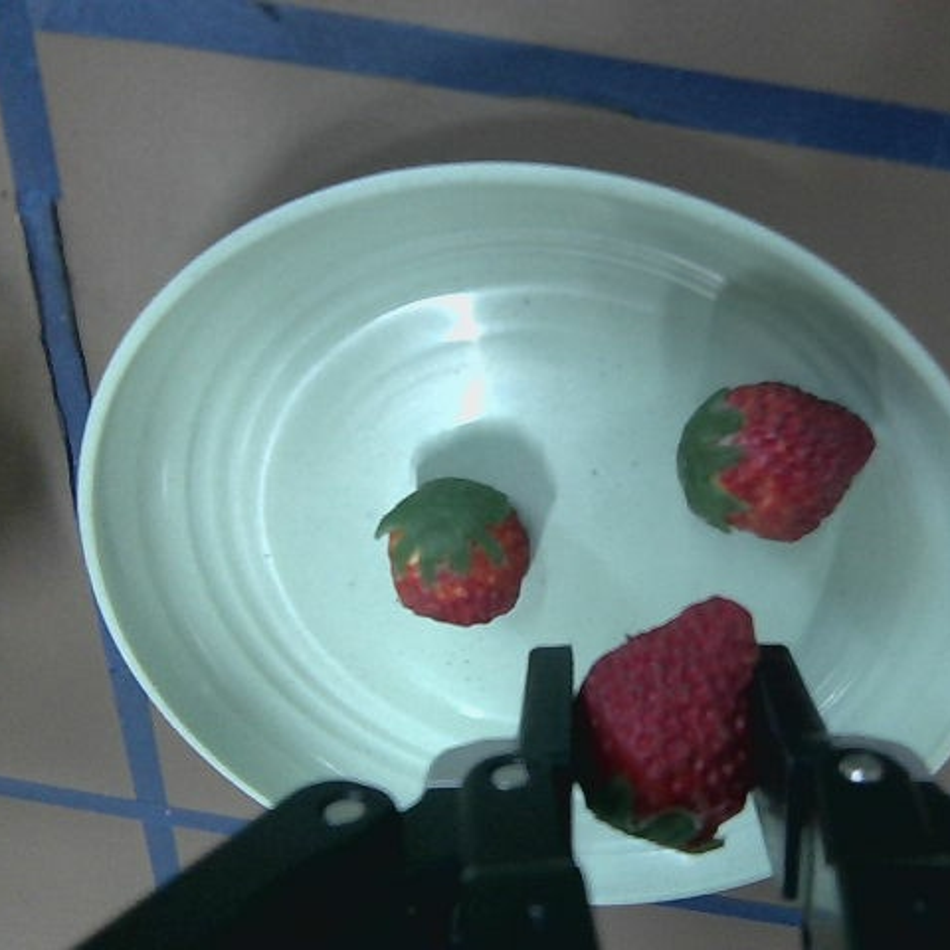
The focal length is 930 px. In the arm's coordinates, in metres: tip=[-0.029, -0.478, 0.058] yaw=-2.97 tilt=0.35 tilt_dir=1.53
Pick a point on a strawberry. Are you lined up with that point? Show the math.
Strawberry: at (770, 454)
Going straight down, the gripper lands at: (662, 697)
Gap right in the image: about 0.018 m
Gap up in the image: about 0.029 m
Image right, in the arm's axes = (cos(yaw), sin(yaw)) = (cos(-2.97), sin(-2.97)) = (-0.985, -0.171)
Image up, in the arm's axes = (-sin(yaw), cos(yaw)) = (0.171, -0.985)
Move = gap right * image right + gap up * image up = 0.018 * (-0.985, -0.171) + 0.029 * (0.171, -0.985) = (-0.013, -0.032) m
New position = tip + move = (-0.029, -0.478) + (-0.013, -0.032) = (-0.042, -0.510) m
Distance to move = sqrt((-0.013)^2 + (-0.032)^2) = 0.035 m
Lined up (within 0.02 m)? 0.035 >= 0.02, so no
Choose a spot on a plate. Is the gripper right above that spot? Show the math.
Plate: at (511, 325)
Going straight down, the gripper lands at: (662, 697)
Gap right in the image: about -0.033 m
Gap up in the image: about 0.045 m
Image right, in the arm's axes = (cos(yaw), sin(yaw)) = (cos(-2.97), sin(-2.97)) = (-0.985, -0.171)
Image up, in the arm's axes = (-sin(yaw), cos(yaw)) = (0.171, -0.985)
Move = gap right * image right + gap up * image up = -0.033 * (-0.985, -0.171) + 0.045 * (0.171, -0.985) = (0.040, -0.039) m
New position = tip + move = (-0.029, -0.478) + (0.040, -0.039) = (0.011, -0.517) m
Distance to move = sqrt(0.040^2 + (-0.039)^2) = 0.056 m
Lined up (within 0.02 m)? 0.056 >= 0.02, so no
